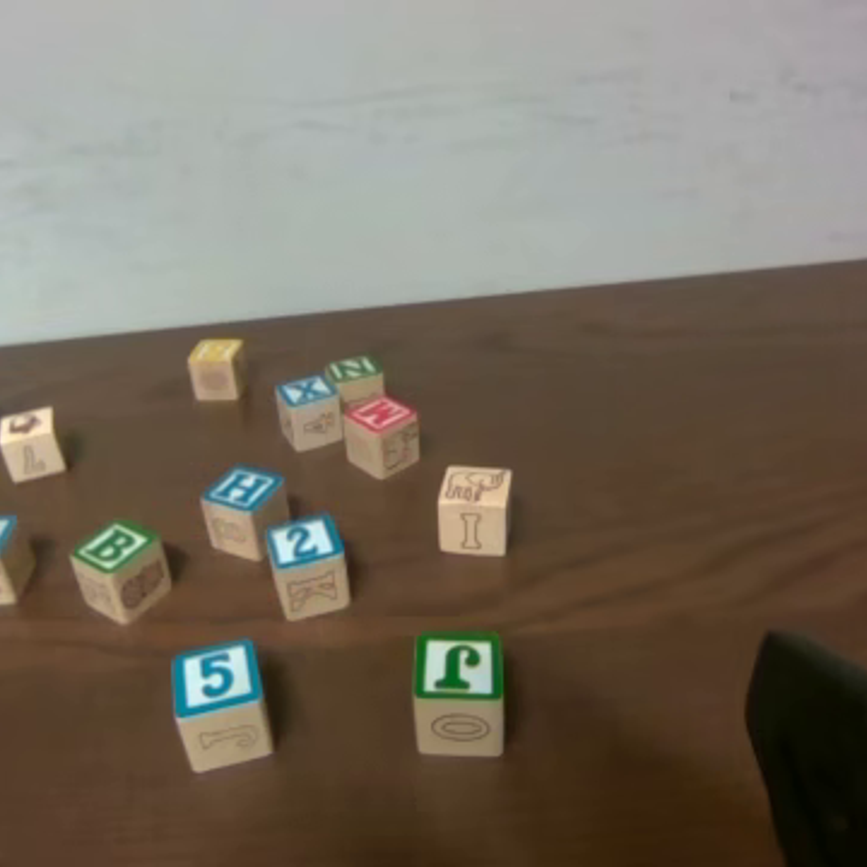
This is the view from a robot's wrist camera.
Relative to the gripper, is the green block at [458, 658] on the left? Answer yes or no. no
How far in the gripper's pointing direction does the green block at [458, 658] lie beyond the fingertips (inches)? about 5.7 inches
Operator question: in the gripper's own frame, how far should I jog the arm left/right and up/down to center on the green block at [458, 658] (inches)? right 1.6 inches, then down 4.5 inches
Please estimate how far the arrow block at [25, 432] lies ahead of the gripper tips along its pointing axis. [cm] about 33.1 centimetres
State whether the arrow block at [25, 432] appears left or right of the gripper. left
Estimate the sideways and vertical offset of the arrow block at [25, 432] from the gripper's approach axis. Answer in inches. left 7.1 inches, then down 4.5 inches
